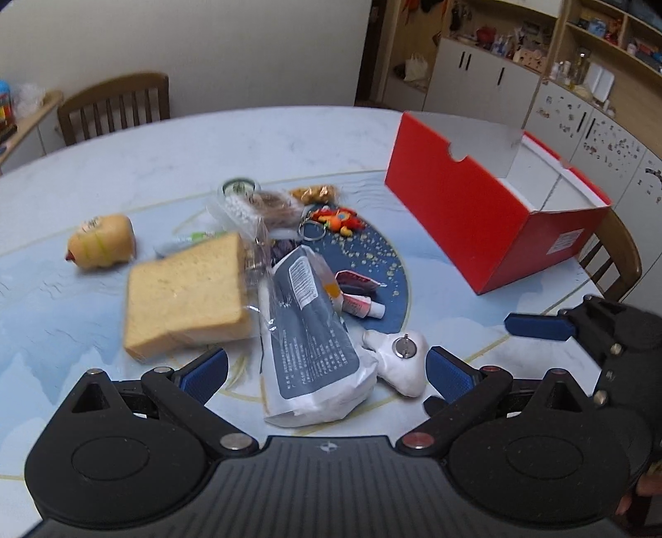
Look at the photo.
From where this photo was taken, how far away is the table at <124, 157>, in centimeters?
About 40.1 centimeters.
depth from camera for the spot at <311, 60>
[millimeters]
About 1093 millimeters.
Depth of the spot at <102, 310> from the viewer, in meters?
About 0.225 meters.
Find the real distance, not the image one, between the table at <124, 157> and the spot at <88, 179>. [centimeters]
About 7.4 centimeters.
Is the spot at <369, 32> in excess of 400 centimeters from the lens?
No.
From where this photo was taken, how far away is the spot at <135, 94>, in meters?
About 0.827 meters.
